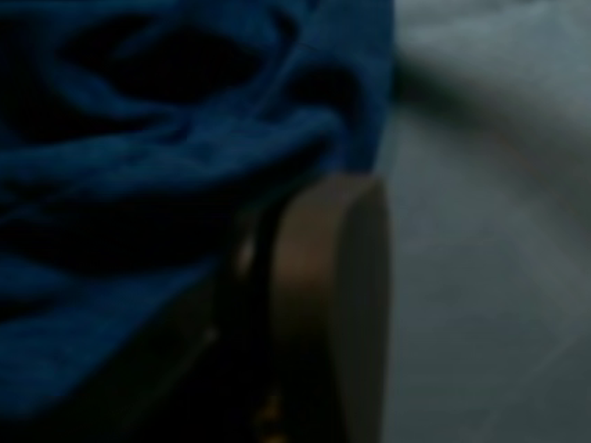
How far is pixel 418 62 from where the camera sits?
22.0 cm

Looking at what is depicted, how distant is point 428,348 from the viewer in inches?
8.24

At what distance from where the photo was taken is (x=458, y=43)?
0.221 metres

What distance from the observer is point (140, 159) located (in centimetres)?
19.2

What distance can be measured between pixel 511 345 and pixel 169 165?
103 millimetres

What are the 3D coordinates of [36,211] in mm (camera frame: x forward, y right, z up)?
(193, -55, 2)

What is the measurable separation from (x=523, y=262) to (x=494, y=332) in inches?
0.90

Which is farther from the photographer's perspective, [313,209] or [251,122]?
[251,122]

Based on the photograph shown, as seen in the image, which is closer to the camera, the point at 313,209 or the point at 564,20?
the point at 313,209

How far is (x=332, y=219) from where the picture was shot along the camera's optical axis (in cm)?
8.3

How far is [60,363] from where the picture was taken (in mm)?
181

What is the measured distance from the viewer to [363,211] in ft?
0.298

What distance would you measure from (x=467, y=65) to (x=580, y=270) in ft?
0.228

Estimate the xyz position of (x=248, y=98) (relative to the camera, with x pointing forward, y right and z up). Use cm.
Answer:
(21.4, -1.1, 3.2)

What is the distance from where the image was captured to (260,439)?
84 mm

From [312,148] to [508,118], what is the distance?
6.0 centimetres

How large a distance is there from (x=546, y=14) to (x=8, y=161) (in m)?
0.150

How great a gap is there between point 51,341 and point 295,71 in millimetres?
89

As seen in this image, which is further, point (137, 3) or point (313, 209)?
point (137, 3)

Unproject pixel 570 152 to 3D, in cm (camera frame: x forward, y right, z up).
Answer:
(22.0, 8.3, 2.1)

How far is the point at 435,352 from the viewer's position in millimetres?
209
